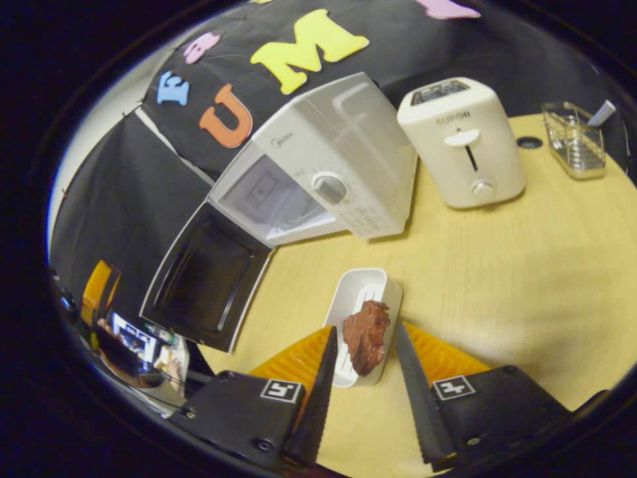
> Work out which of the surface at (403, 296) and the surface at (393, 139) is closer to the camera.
surface at (403, 296)
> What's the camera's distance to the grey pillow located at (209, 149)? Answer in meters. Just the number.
not in this picture
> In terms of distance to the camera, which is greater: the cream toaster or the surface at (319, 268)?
surface at (319, 268)
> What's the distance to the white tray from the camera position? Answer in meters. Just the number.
0.270
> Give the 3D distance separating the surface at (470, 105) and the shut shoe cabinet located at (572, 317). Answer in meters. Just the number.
no shut shoe cabinet visible
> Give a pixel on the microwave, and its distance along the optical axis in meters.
(328, 166), 0.233 meters
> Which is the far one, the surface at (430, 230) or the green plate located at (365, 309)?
can't see any green plate
